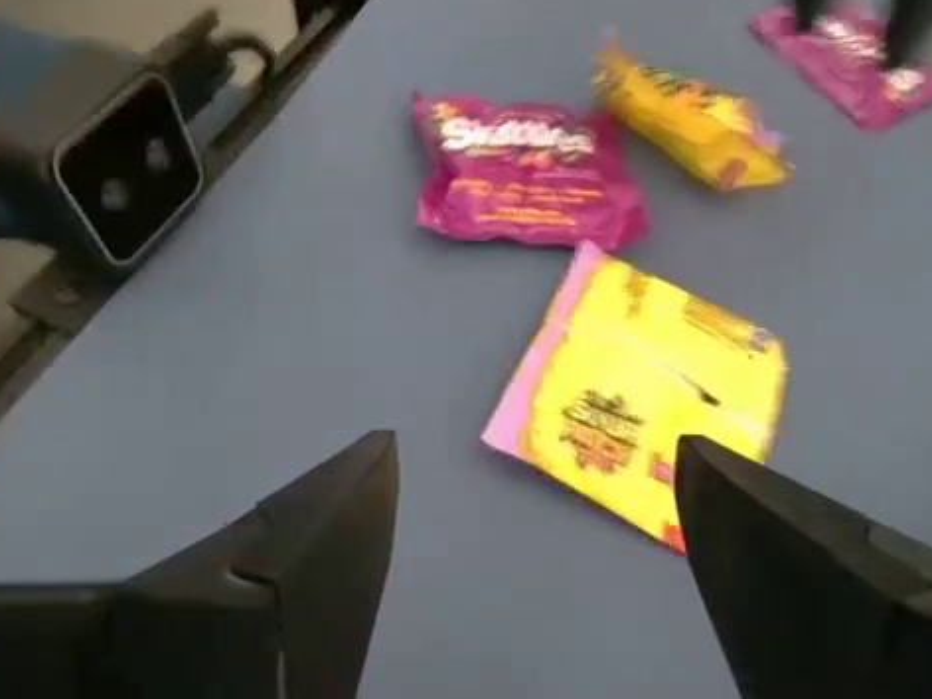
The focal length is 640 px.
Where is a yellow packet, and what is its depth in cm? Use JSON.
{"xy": [701, 123], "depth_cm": 22.0}
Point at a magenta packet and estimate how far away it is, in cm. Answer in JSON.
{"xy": [832, 54], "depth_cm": 29.8}
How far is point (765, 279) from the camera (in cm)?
22.7
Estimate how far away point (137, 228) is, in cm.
18.2
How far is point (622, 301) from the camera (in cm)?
20.3
